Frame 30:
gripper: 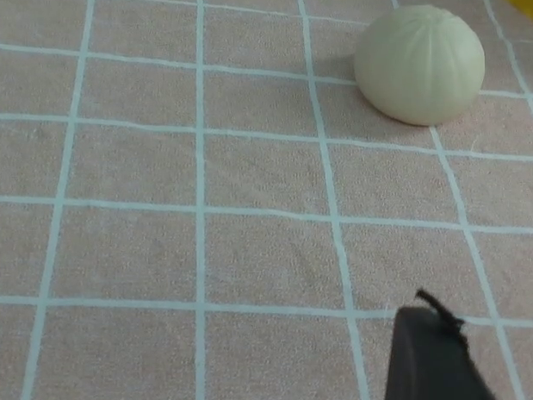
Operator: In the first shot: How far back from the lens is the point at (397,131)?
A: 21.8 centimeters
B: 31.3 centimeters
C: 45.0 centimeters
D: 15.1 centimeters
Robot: B: 31.3 centimeters
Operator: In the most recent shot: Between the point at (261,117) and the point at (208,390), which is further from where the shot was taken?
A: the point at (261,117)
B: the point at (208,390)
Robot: A: the point at (261,117)
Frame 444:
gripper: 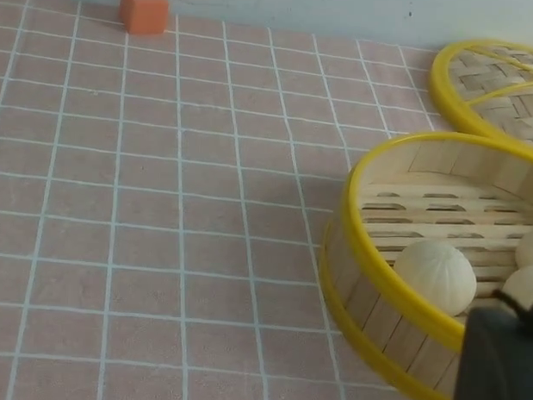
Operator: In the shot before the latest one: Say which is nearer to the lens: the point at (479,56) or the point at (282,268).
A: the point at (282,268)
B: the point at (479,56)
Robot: A: the point at (282,268)
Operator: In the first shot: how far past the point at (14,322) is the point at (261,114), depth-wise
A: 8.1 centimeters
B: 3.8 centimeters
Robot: A: 8.1 centimeters
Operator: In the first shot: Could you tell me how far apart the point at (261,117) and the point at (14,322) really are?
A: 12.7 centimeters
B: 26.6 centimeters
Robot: A: 12.7 centimeters
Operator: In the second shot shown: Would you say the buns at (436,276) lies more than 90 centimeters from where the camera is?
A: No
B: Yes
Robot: A: No
